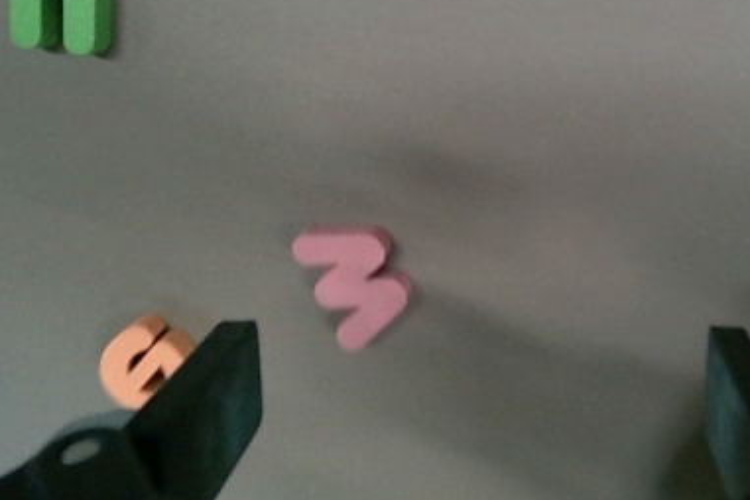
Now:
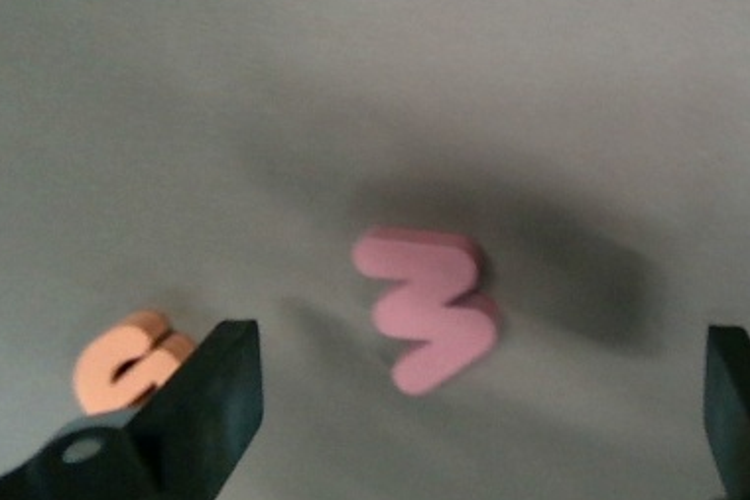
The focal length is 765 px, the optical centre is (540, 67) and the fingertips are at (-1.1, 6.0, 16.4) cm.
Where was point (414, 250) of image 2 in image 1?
[338, 242]
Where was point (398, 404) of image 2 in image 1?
[343, 360]
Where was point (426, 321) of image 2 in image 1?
[354, 293]
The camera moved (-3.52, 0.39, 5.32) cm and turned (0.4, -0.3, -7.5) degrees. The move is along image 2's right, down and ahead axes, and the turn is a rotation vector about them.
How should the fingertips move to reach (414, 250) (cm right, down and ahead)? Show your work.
Same point in image 1: (338, 242)
Lens distortion: small
With the camera's turn undone = (338, 242) rotated by (-0.4, 0.3, 7.5) degrees = (321, 220)
Disparity in x = 321 - 414 = -93 px
Pixels from centre = 321 - 540 = -219 px
Depth = (focal length * move right - pixels from centre * move ahead) / disparity = (765 * (-3.52) - (-219) * 5.32) / (-93) = (-2692.8 - (-1165.08)) / (-93) = -1527.72 / (-93) = 16.4 cm
Right of the camera = (x - centre x) * depth / focal length = (414 - 540) * 16.4 / 765 = -2.7 cm
Down from the camera = (y - centre y) * depth / focal length = (250 - 67) * 16.4 / 765 = 3.9 cm
From the fingertips = (right, down, depth) - fingertips = (-2.7, 3.9, 16.4) - (-1.1, 6.0, 16.4) = (-1.6, -2.1, 0.0) cm
Would closing now pinch that exact spot? no
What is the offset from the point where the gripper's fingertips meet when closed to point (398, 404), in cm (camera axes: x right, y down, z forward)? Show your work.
Same point in image 1: (343, 360)
Lens distortion: small
With the camera's turn undone = (343, 360) rotated by (-0.4, 0.3, 7.5) degrees = (310, 338)
Disparity in x = 310 - 398 = -88 px
Pixels from centre = 310 - 540 = -230 px
Depth = (focal length * move right - pixels from centre * move ahead) / disparity = (765 * (-3.52) - (-230) * 5.32) / (-88) = (-2692.8 - (-1223.6)) / (-88) = -1469.2 / (-88) = 16.7 cm
Right of the camera = (x - centre x) * depth / focal length = (398 - 540) * 16.7 / 765 = -3.1 cm
Down from the camera = (y - centre y) * depth / focal length = (404 - 67) * 16.7 / 765 = 7.4 cm
From the fingertips = (right, down, depth) - fingertips = (-3.1, 7.4, 16.7) - (-1.1, 6.0, 16.4) = (-2.0, 1.4, 0.3) cm
Would closing now pinch that exact spot? maybe
